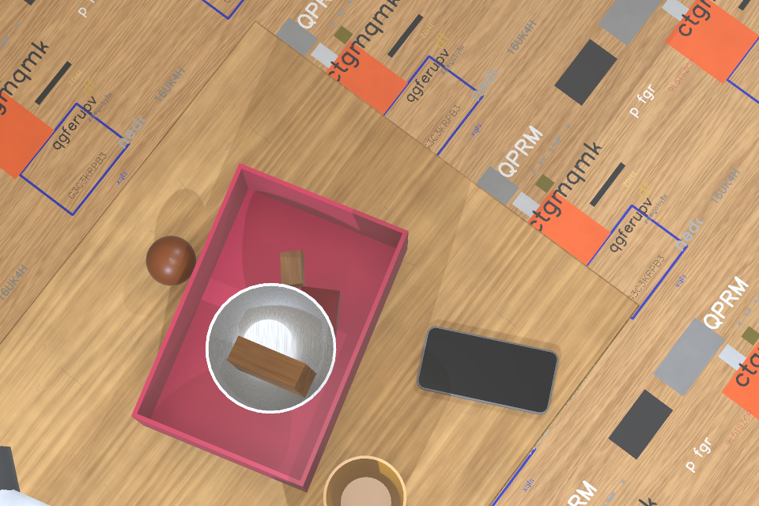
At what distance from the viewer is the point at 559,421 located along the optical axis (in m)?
3.318

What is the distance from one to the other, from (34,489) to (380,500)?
39.0cm

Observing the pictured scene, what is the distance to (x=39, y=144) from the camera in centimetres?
339.0

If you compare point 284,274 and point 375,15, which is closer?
point 284,274

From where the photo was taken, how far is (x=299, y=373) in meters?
2.386

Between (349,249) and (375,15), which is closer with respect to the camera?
(349,249)

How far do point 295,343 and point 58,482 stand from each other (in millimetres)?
313

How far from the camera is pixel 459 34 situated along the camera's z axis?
341.4cm

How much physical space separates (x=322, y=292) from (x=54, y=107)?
1.055 m

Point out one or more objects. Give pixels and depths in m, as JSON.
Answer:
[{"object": "block", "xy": [292, 268], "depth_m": 2.473}, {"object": "ball", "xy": [171, 260], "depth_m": 2.477}]

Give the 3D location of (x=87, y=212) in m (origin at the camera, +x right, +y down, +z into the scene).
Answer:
(-0.444, -0.062, 3.372)

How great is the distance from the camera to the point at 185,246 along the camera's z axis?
8.170ft

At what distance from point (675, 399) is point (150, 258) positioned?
1.111 metres

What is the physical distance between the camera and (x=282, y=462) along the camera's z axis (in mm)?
2494

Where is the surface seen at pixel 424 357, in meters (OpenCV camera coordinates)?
(0.051, 0.118, 2.507)

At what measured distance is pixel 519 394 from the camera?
249.9 centimetres

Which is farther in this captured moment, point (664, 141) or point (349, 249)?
point (664, 141)

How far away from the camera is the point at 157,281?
2497mm
